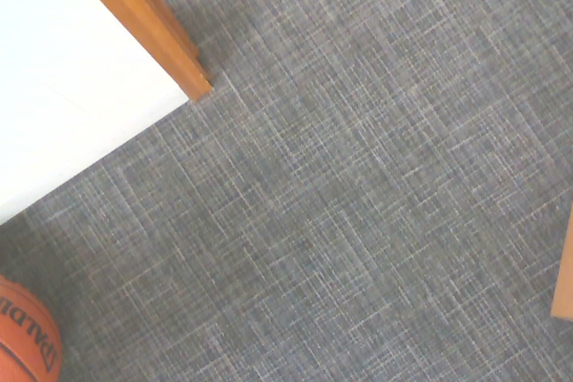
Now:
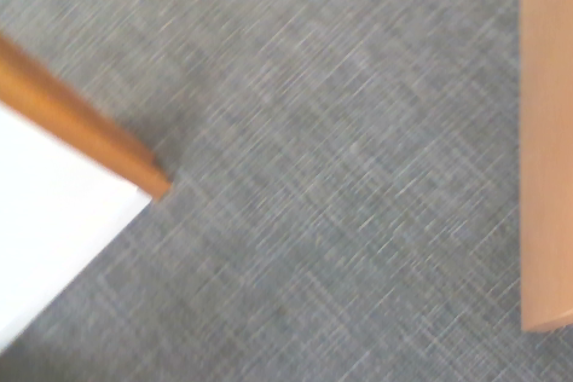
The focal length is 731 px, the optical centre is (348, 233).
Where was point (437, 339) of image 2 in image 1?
[461, 305]
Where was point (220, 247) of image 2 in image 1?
[254, 164]
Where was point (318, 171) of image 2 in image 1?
[372, 106]
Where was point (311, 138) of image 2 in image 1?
[371, 69]
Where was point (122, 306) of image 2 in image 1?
[139, 205]
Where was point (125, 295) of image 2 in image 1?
[144, 194]
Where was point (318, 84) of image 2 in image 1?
[390, 12]
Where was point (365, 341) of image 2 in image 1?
[388, 293]
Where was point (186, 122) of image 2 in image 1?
[241, 23]
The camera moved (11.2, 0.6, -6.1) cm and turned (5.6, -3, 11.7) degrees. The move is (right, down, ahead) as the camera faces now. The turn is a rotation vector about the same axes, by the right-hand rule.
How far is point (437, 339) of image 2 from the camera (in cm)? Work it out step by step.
Match in image 1: (461, 305)
Lens distortion: small
Without the rotation = (461, 305) rotated by (-5.6, 3, -11.7) degrees = (522, 350)
Disparity in x = 522 − 437 = 85 px
Pixels from centre = 522 − 348 = 174 px
Depth = (focal length × move right − pixels from centre × move ahead) ÷ disparity = (731 × 11.2 − 174 × (-6.1)) ÷ 85 = (8187.2 − (-1061.4)) ÷ 85 = 9248.6 ÷ 85 = 108.8 cm
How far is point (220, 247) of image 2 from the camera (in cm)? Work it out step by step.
Match in image 1: (254, 164)
Lens distortion: small
Without the rotation = (254, 164) rotated by (-5.6, 3, -11.7) degrees = (288, 252)
Disparity in x = 288 − 220 = 68 px
Pixels from centre = 288 − 348 = -60 px
Depth = (focal length × move right − pixels from centre × move ahead) ÷ disparity = (731 × 11.2 − (-60) × (-6.1)) ÷ 68 = (8187.2 − 366) ÷ 68 = 7821.2 ÷ 68 = 115.0 cm
